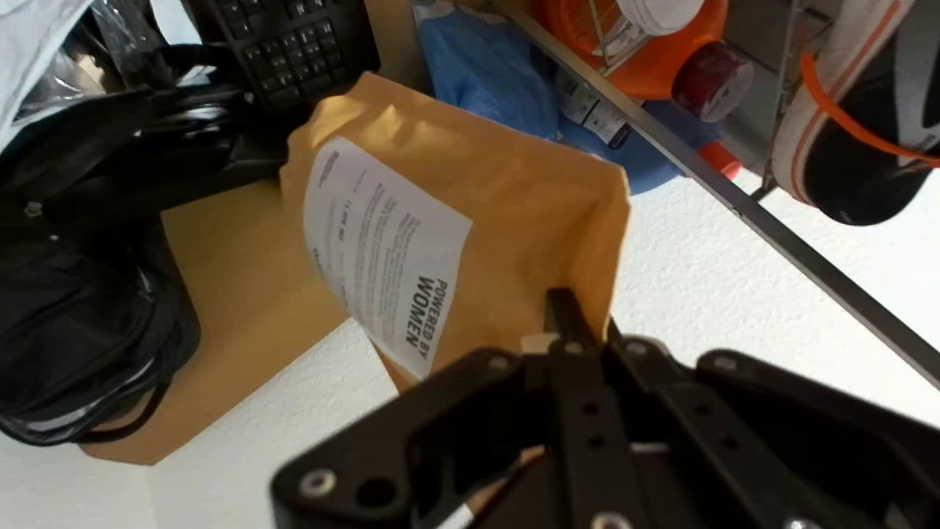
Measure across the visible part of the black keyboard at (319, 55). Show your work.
Real size ≈ 15.4 cm
Opposite edges: (236, 55), (377, 55)
Apparent size = 377 − 236 = 141 px
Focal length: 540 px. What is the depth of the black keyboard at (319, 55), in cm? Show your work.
Depth = focal length × real size ÷ apparent size = 540 × 15.4 ÷ 141 = 59.0 cm
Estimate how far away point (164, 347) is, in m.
0.692
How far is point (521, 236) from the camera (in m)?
0.166
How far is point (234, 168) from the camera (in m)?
0.617
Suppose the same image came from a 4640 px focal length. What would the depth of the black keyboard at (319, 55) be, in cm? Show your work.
Depth = focal length × real size ÷ apparent size = 4640 × 15.4 ÷ 141 = 506.8 cm
